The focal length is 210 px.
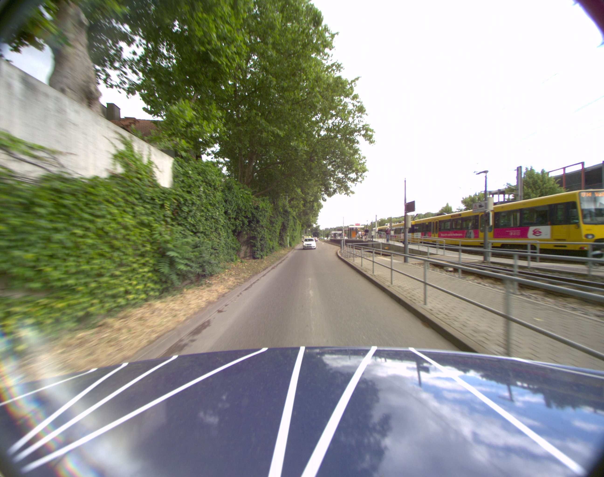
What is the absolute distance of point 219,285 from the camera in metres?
6.86

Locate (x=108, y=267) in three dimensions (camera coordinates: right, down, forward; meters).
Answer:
(-3.25, 0.45, 3.54)

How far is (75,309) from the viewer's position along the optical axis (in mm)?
3059

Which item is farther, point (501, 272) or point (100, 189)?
point (501, 272)

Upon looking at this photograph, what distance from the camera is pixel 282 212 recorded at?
76.2 feet

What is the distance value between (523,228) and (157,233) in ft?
62.9

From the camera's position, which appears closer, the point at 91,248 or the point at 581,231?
the point at 91,248

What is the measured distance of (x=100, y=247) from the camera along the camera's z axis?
3477 millimetres

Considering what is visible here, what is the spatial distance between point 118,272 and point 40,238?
141 centimetres

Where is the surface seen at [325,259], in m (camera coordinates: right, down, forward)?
(1.65, 1.37, 15.73)

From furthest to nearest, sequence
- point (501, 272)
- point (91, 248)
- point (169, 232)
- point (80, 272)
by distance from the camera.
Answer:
point (501, 272), point (169, 232), point (91, 248), point (80, 272)

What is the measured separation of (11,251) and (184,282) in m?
3.26

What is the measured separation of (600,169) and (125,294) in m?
54.6

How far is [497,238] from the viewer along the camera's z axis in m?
15.2

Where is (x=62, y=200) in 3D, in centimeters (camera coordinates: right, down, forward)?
(-329, -55, 290)

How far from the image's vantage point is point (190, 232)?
5966 mm

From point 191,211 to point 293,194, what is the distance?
1582 cm

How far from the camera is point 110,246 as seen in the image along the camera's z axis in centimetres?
355

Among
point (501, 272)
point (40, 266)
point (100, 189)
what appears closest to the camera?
point (40, 266)

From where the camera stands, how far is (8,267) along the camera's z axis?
93.8 inches

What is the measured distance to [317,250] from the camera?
25.6 meters

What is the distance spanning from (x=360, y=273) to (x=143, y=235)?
23.5 ft

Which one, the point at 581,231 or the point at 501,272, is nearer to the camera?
the point at 501,272
